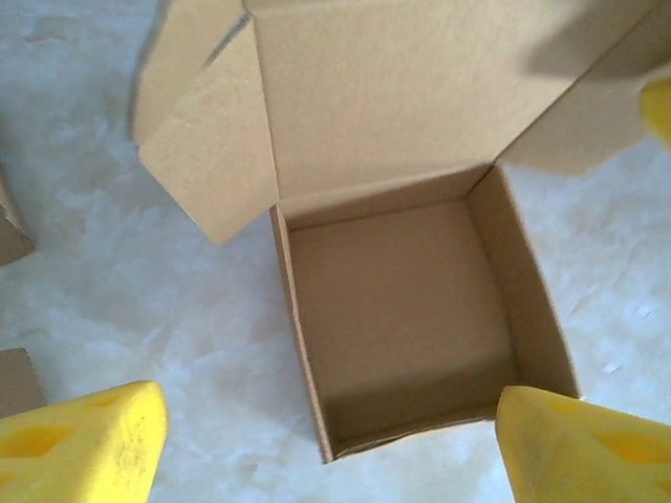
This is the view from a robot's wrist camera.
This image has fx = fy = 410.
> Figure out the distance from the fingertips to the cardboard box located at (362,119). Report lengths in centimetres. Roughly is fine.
12 centimetres
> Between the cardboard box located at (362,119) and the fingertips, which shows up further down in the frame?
the fingertips
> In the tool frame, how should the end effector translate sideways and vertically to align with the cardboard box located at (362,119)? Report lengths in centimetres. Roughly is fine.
right 1 centimetre, up 5 centimetres
